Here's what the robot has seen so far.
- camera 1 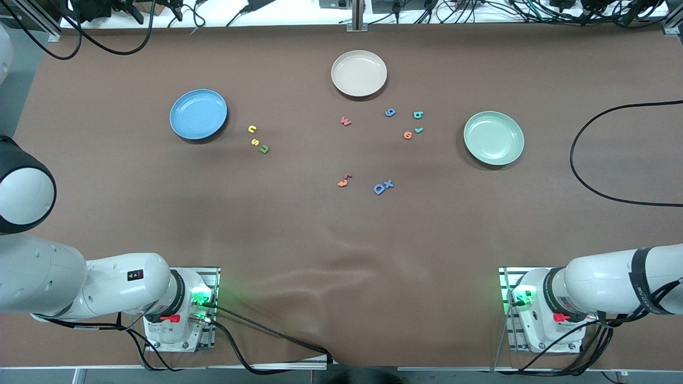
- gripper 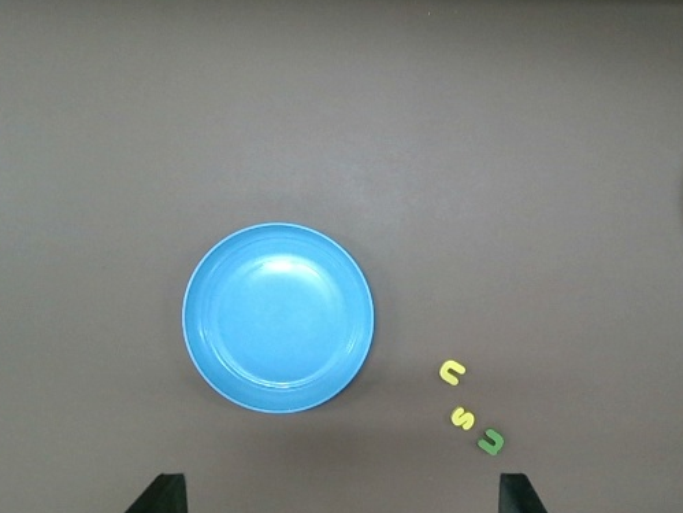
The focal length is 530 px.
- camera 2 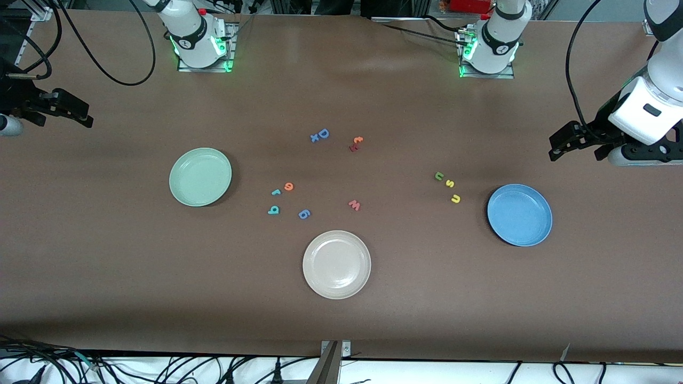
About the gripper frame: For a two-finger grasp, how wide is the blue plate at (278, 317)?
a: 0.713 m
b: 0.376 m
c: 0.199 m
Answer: c
